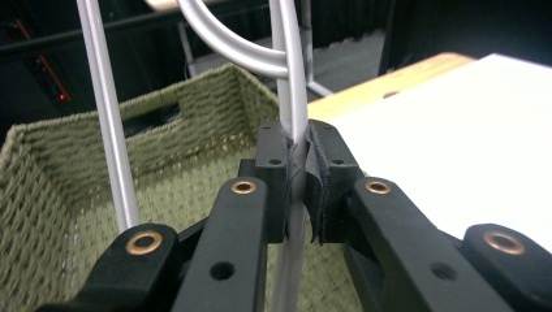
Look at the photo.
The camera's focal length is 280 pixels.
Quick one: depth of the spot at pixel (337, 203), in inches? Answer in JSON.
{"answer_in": 3.4}
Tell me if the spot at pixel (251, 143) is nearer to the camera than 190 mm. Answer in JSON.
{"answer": false}
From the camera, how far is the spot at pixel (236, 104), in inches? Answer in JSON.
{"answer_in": 15.9}
